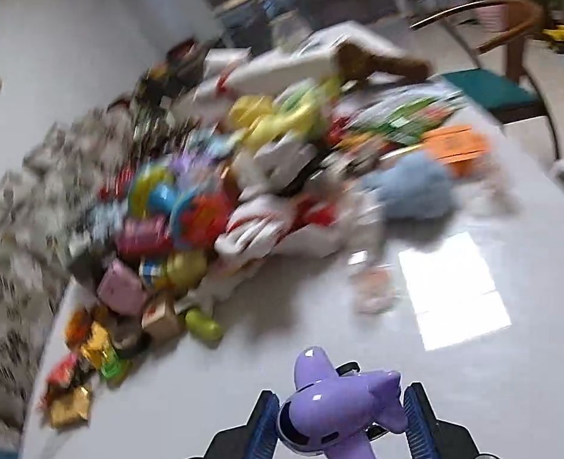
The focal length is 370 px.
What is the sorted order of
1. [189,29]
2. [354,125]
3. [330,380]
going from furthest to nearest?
[189,29] > [354,125] > [330,380]

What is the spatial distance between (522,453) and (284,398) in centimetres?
18.3

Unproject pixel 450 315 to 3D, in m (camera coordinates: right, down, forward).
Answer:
(0.128, 0.063, 0.252)

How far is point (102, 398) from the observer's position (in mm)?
376

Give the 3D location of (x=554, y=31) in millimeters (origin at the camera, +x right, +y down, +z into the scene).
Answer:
(2163, -1906, 2184)

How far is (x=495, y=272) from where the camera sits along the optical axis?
0.851 feet

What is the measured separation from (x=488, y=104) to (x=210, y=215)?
109.0cm

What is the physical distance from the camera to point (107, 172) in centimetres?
248.5

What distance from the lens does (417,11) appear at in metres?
4.033

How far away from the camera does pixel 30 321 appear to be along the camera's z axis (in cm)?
139.5

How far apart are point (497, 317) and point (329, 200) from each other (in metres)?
0.194

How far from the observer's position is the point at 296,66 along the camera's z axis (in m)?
0.630

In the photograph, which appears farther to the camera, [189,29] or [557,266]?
[189,29]

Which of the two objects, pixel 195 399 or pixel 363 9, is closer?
pixel 195 399

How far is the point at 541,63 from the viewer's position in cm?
214.7

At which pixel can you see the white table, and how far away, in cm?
(547,372), 18.2 cm

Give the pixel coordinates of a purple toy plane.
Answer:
(336, 417)

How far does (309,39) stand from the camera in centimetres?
118.4

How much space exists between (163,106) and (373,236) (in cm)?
76.8
